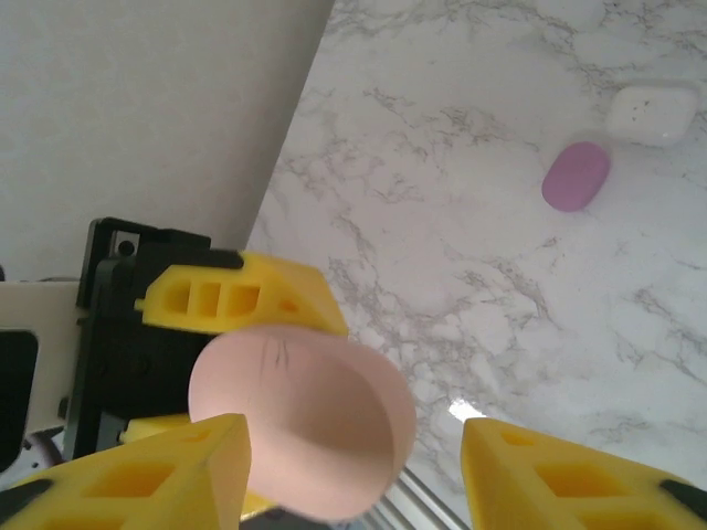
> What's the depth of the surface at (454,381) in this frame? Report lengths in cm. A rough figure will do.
~44 centimeters
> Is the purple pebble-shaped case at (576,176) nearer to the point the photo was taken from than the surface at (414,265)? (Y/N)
Y
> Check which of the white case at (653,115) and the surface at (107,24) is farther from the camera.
the surface at (107,24)
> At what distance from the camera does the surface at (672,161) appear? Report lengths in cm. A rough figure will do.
~34 centimeters
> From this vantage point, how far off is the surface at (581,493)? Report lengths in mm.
~70 millimeters
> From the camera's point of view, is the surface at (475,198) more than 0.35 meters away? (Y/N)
Y
